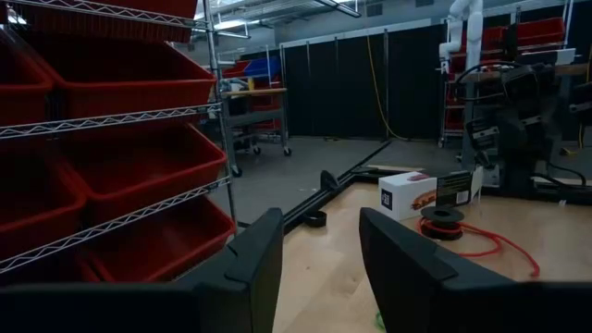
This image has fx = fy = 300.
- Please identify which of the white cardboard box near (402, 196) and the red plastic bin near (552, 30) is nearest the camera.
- the white cardboard box
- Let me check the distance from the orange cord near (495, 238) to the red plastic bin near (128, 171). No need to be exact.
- about 1.16 m
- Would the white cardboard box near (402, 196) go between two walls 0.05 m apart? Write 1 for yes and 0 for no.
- 0
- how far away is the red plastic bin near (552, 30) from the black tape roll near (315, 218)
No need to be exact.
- about 3.66 m
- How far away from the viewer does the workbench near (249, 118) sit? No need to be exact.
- about 3.70 m
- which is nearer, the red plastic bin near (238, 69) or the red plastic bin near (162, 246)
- the red plastic bin near (162, 246)
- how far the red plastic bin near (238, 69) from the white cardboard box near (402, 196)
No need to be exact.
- about 4.58 m
